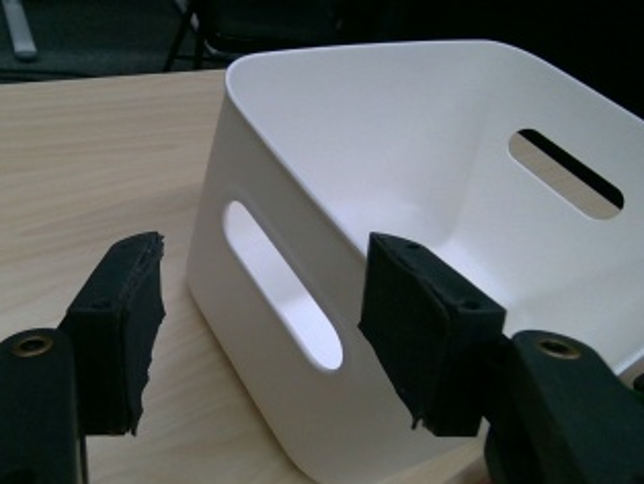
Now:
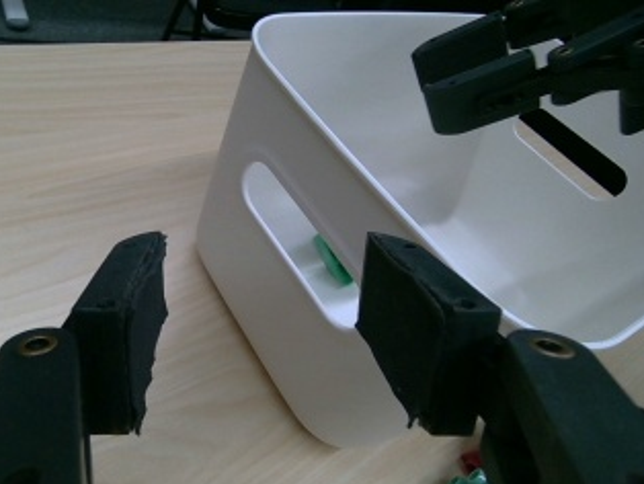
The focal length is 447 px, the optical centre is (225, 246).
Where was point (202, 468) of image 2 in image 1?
out of view
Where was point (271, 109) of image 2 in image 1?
[245, 151]
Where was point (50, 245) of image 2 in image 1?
[41, 283]
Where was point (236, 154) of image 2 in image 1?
[217, 193]
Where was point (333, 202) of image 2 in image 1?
[306, 244]
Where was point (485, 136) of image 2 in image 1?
[478, 158]
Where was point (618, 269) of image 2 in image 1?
[620, 292]
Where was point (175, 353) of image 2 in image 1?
[165, 391]
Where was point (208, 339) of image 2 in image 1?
[198, 375]
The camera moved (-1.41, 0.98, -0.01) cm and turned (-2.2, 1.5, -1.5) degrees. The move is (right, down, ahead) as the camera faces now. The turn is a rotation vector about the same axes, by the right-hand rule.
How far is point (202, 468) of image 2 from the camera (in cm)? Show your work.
Match in image 1: out of view, so can't triangulate
Depth: about 21.6 cm
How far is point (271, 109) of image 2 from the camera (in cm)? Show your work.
Match in image 1: (245, 151)
Lens distortion: small
With the camera's turn undone = (245, 151) rotated by (2.2, -1.5, 1.5) degrees = (236, 133)
Shift in x = 236 - 271 = -35 px
Pixels from centre = 236 - 225 = 11 px
Depth = (focal length * move right - pixels from centre * move ahead) / shift = (447 * (-1.41) - 11 * (-0.01)) / (-35) = (-630.27 - (-0.11)) / (-35) = -630.16 / (-35) = 18.0 cm
